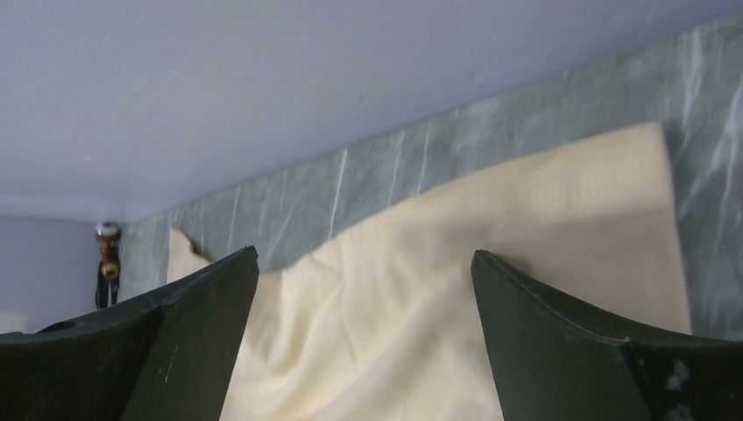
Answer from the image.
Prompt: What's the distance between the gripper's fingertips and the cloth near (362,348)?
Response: ~7.1 cm

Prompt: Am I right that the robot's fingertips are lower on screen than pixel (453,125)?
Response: yes

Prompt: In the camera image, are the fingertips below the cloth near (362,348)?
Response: no

